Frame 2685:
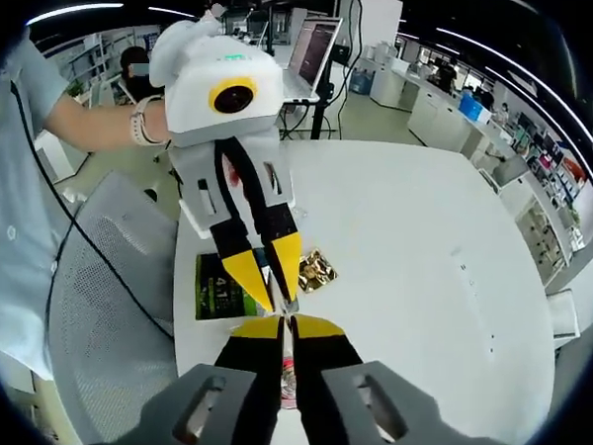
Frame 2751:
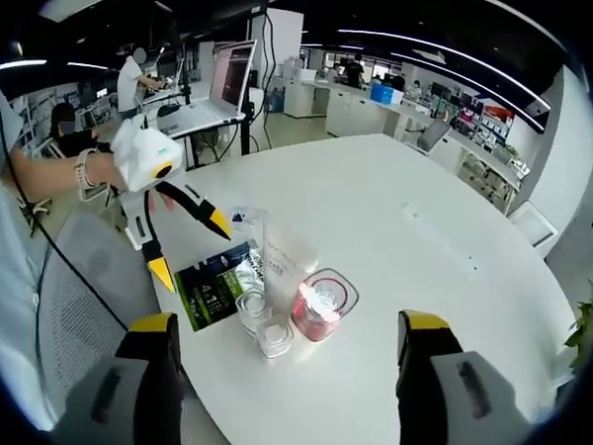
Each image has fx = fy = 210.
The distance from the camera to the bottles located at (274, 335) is 153 mm.
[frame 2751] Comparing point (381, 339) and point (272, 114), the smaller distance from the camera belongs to point (381, 339).
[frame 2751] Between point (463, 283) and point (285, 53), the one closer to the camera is point (463, 283).
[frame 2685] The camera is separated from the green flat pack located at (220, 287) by 299 mm.
